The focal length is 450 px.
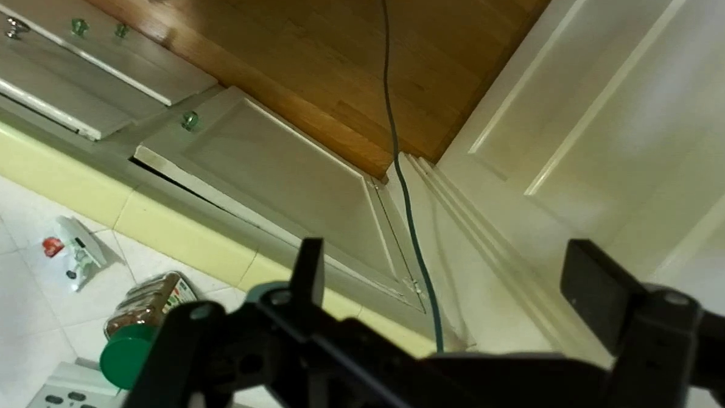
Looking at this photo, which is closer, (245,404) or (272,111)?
(245,404)

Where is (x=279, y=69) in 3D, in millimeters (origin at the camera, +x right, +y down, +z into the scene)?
(-240, -390, 1293)

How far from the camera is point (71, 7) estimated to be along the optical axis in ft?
3.37

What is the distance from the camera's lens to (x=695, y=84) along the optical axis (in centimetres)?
71.5

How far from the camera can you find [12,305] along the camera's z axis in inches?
20.94

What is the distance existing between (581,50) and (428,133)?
0.49 metres

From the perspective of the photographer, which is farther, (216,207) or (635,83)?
(635,83)

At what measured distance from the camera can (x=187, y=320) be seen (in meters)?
0.10

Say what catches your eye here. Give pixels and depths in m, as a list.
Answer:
- green lid [128, 358]: 0.431 m

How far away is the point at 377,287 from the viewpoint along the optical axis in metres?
0.68

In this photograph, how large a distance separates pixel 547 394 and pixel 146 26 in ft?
4.56

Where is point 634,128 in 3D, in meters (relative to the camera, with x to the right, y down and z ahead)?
(0.467, -0.129, 0.775)

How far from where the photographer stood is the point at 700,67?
2.376 feet

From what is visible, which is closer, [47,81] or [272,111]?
[47,81]

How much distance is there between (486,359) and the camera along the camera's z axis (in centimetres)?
9.5

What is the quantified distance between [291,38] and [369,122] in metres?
0.33

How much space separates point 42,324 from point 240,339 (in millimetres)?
577

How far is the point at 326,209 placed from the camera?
33.98 inches
